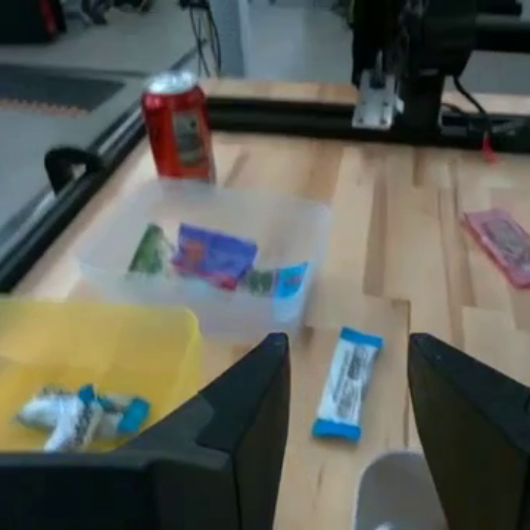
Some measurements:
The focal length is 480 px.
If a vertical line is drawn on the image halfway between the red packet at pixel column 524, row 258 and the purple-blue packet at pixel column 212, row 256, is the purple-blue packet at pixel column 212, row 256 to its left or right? left
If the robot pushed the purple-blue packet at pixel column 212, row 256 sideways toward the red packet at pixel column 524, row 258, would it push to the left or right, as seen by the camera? right
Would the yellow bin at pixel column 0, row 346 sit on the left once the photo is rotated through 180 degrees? no
